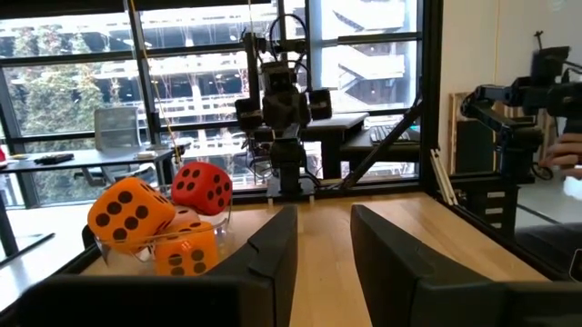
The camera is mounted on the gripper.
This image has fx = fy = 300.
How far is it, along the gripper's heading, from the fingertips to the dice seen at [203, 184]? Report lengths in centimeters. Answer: Something like 37.2 centimeters.
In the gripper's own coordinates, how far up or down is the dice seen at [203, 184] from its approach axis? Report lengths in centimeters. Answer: Go 14.9 centimeters down.
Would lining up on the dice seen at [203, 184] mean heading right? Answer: nope
